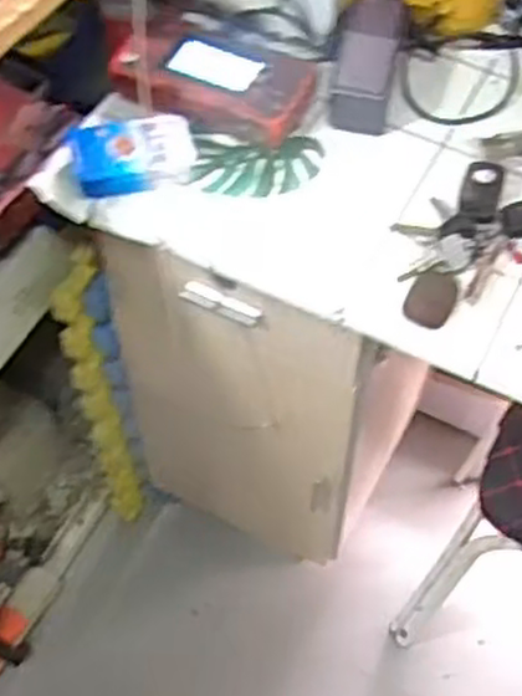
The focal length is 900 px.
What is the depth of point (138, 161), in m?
0.761
